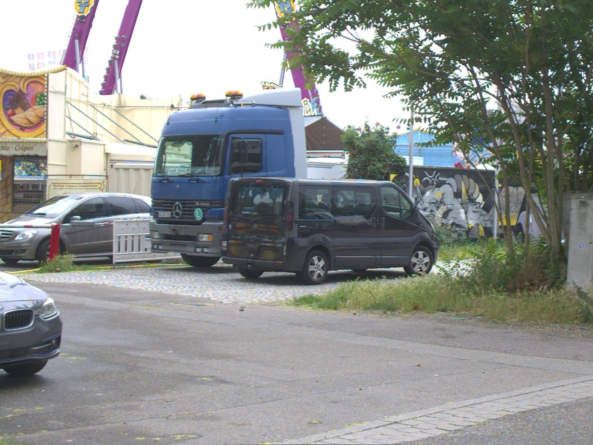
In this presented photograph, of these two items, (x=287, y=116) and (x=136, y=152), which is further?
(x=136, y=152)

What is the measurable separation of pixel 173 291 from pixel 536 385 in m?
10.5

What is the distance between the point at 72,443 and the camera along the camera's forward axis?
8612mm

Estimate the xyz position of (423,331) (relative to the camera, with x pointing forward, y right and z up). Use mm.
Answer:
(15032, 1501, -1284)

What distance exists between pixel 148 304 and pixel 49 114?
1723cm

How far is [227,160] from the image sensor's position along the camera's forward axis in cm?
2788

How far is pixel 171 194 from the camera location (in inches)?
1048

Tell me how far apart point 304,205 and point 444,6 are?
7.14 metres

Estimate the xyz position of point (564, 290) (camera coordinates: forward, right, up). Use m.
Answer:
(16.92, 3.58, -0.91)

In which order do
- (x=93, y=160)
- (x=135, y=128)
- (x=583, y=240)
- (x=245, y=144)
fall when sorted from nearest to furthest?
1. (x=583, y=240)
2. (x=245, y=144)
3. (x=93, y=160)
4. (x=135, y=128)

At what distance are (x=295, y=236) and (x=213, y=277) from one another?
2.19 metres

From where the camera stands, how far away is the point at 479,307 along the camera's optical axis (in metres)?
16.6

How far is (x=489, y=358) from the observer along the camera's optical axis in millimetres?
12894

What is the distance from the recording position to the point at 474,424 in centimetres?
916

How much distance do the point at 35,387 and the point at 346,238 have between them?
42.4ft

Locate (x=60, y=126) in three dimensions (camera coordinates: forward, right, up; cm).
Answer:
(3341, -619, 250)

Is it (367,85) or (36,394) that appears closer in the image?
(36,394)

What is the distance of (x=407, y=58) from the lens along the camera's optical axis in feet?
64.3

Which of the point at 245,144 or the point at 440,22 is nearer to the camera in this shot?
the point at 440,22

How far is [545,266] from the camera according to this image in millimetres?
18176

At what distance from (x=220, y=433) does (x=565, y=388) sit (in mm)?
3332

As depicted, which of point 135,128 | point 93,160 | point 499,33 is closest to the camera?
point 499,33

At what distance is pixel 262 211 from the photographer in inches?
923
